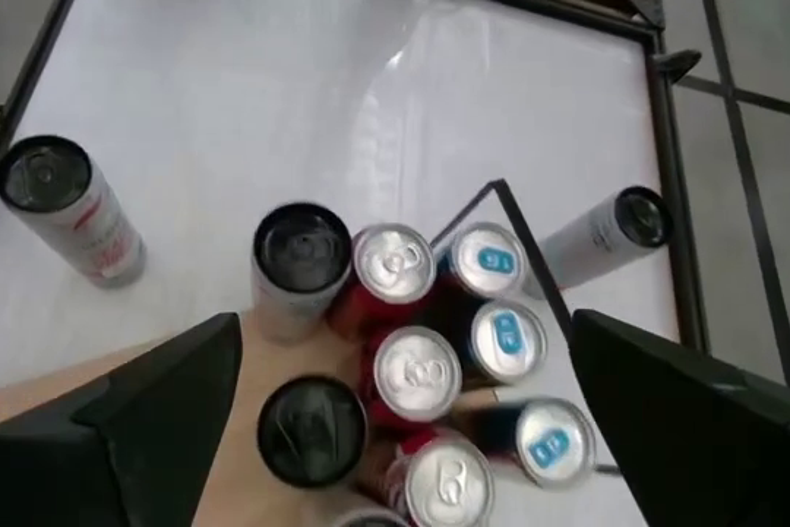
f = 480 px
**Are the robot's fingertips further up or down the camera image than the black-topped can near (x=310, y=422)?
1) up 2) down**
1)

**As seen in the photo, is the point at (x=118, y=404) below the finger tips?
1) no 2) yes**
2)

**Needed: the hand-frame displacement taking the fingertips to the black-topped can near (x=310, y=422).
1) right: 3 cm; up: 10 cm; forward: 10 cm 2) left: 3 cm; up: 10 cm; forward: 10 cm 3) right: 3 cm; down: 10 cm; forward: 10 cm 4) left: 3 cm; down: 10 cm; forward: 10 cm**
4)

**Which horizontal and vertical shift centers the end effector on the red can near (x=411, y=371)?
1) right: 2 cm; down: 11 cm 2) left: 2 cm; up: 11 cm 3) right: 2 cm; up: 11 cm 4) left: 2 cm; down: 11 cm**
1)

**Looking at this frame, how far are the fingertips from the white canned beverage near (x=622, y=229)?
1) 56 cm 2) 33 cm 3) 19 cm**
2)

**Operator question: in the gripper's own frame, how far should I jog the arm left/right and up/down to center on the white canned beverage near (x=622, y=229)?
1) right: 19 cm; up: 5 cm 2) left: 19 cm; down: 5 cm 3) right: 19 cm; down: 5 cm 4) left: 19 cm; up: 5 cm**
3)

